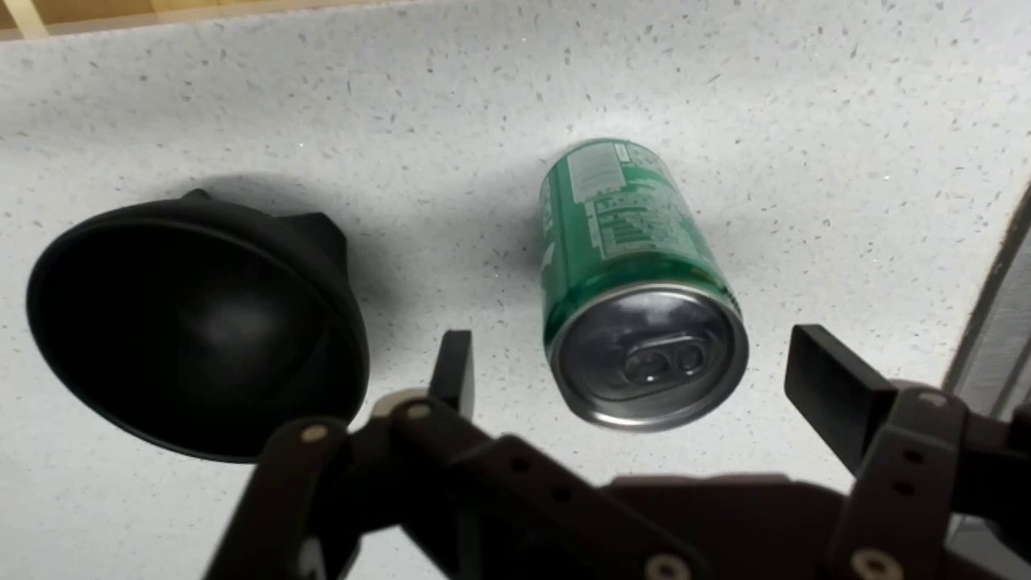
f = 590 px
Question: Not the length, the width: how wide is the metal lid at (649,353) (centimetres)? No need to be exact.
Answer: 5 centimetres

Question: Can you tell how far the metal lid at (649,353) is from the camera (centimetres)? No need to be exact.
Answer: 16 centimetres

